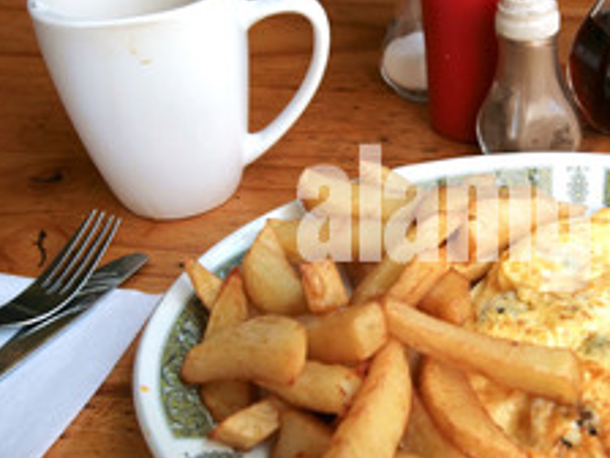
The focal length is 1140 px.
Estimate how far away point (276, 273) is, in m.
0.41
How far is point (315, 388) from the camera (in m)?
0.36
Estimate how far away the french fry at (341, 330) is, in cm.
35.9
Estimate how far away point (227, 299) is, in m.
0.40
